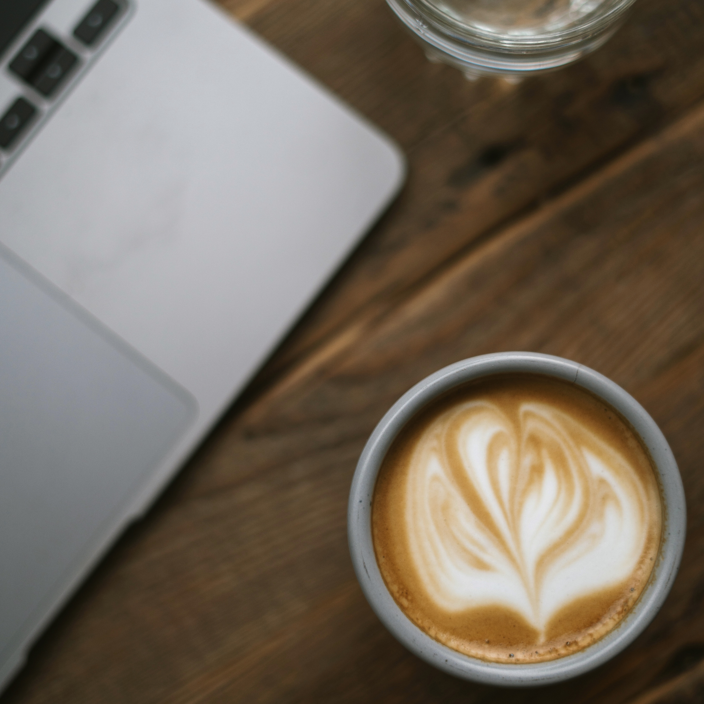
the coffee cup at pixel (531, 549) real width - 8.9 centimeters
depth to the coffee cup at pixel (531, 549) - 26.1 centimeters
